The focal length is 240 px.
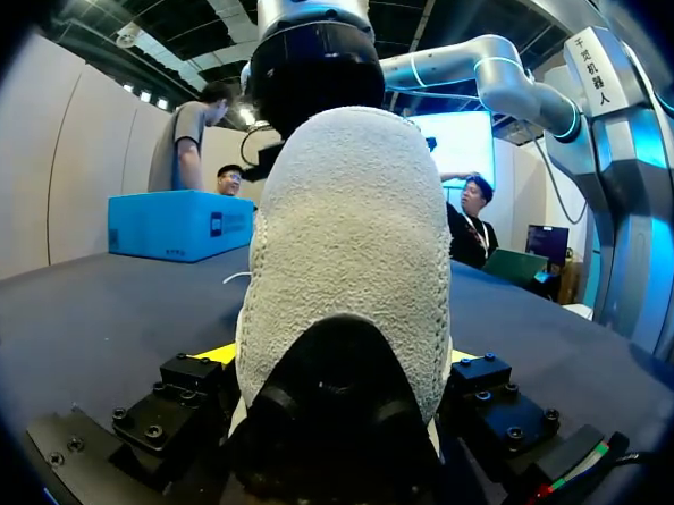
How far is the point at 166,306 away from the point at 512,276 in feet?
3.916

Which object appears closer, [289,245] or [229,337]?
[289,245]

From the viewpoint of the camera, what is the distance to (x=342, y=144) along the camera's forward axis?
2.81 inches

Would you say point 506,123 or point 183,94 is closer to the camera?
point 506,123

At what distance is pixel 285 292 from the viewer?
0.062 m

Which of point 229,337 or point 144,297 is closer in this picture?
point 229,337

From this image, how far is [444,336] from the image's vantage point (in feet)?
0.202

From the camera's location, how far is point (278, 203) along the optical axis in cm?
7.1

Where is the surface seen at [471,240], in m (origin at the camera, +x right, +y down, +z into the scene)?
(0.824, -0.077, 1.308)

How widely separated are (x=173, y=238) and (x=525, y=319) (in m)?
0.594

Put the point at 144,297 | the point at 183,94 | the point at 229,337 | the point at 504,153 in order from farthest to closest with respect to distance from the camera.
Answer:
the point at 183,94 > the point at 504,153 > the point at 144,297 > the point at 229,337

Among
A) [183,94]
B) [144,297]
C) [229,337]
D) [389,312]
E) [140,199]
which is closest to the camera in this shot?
[389,312]

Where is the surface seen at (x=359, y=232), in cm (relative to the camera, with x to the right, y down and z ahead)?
(0.6, -0.5, 6.3)

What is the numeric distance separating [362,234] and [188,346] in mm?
161

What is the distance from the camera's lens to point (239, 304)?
24.5cm

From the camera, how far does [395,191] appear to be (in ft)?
0.222

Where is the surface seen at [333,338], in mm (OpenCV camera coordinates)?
(-1, 20, 54)

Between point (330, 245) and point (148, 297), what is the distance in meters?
0.270

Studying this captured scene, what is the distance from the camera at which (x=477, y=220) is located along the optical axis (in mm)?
1366

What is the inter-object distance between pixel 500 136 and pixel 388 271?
402.4 centimetres

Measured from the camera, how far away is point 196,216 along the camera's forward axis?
40.7cm

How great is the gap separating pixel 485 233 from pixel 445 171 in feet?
2.019

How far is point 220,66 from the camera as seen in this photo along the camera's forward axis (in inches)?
120.47
